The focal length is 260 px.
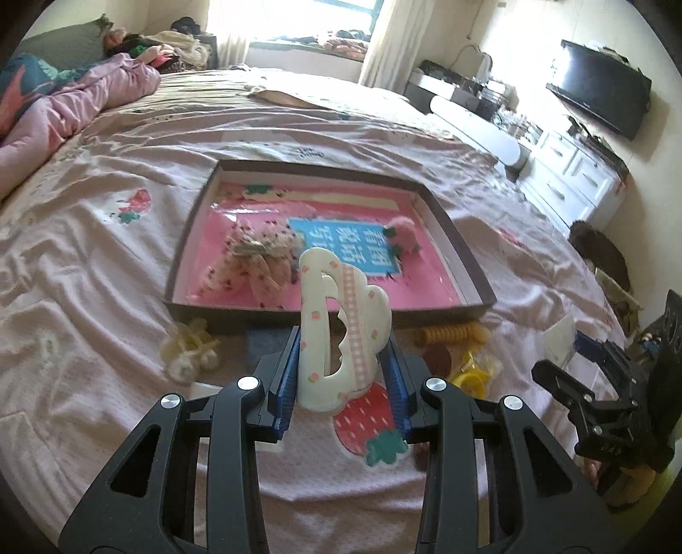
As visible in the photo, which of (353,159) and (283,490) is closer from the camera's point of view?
(283,490)

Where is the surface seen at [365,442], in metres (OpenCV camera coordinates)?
(0.017, 0.119, 0.154)

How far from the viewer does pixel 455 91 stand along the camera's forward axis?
1615mm

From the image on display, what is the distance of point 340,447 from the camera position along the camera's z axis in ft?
0.485

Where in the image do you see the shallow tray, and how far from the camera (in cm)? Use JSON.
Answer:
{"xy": [465, 256], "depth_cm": 28.9}

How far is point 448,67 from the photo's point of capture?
2.106m

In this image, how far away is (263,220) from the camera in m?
0.285

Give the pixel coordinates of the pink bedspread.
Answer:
(107,298)

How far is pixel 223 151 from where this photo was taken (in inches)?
14.88

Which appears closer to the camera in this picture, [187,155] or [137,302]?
[137,302]

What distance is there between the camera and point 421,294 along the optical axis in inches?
10.52

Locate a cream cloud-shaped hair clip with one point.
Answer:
(341, 333)

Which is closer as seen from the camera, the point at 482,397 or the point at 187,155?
the point at 482,397

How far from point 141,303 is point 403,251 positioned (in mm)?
279

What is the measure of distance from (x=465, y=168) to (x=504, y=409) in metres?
0.682

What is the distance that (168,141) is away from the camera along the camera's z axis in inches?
14.69

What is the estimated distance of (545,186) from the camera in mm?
1074

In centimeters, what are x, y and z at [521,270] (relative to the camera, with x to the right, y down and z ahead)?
(29.8, -0.2, 35.9)

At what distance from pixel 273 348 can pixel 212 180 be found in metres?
0.217

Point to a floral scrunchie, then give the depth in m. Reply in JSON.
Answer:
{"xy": [260, 260], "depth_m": 0.209}

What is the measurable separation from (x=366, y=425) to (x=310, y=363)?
0.102 meters
